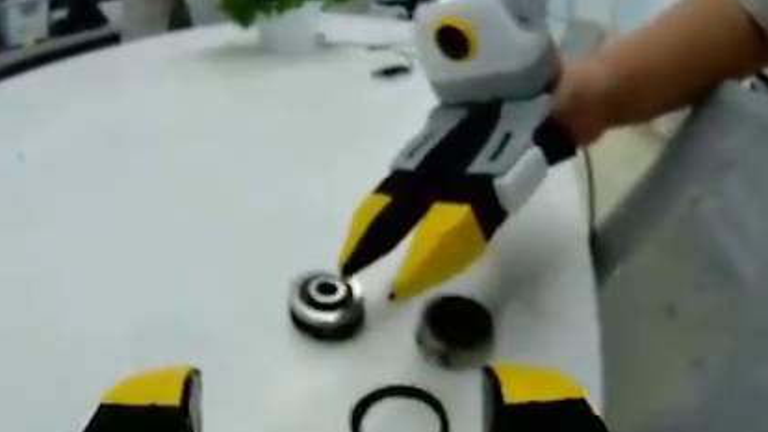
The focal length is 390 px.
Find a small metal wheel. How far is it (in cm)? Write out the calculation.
Location: (325, 299)
Endpoints: (290, 305), (362, 305)
Size in pixels = 362 - 290 = 72 px
Actual size: about 3.9 cm
Distance = focal length * actual size / size in pixels = 390 * 3.9 / 72 = 21.1 cm
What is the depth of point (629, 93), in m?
0.227
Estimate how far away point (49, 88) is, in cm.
63.2
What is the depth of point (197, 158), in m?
0.380
